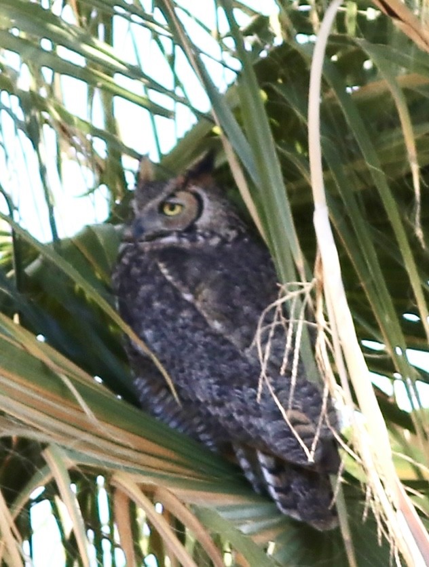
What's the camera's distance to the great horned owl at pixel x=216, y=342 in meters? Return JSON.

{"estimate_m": 1.64}

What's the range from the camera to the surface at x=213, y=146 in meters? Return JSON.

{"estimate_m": 1.78}

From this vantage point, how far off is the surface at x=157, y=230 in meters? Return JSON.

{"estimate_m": 1.87}

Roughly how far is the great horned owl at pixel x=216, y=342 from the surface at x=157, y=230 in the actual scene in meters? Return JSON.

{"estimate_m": 0.28}

